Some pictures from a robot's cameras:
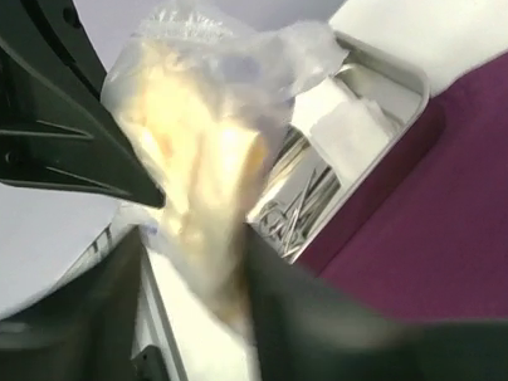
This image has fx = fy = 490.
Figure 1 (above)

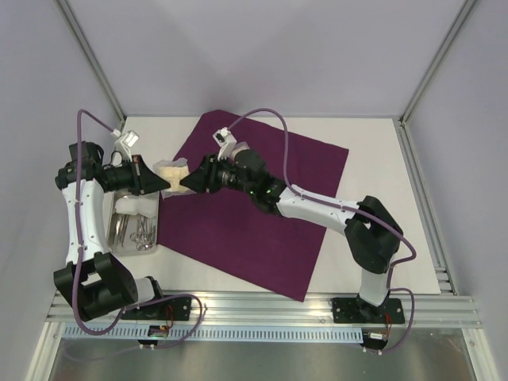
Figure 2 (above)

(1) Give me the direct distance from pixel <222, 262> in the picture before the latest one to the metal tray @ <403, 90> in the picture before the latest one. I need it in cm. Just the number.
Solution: 33.6
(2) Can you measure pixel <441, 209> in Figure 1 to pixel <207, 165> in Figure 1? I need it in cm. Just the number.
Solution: 27.4
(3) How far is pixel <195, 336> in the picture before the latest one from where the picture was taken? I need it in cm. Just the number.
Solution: 48.4
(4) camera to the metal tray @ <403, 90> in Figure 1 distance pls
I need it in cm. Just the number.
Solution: 43.2
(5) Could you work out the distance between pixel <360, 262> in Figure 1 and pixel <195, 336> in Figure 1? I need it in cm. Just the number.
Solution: 18.8
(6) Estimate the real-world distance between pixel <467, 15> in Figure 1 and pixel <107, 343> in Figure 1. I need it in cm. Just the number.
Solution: 42.6
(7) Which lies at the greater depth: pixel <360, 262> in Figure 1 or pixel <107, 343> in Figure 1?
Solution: pixel <360, 262> in Figure 1
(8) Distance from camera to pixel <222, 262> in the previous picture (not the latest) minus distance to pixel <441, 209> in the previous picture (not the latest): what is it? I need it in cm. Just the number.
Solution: -22.3
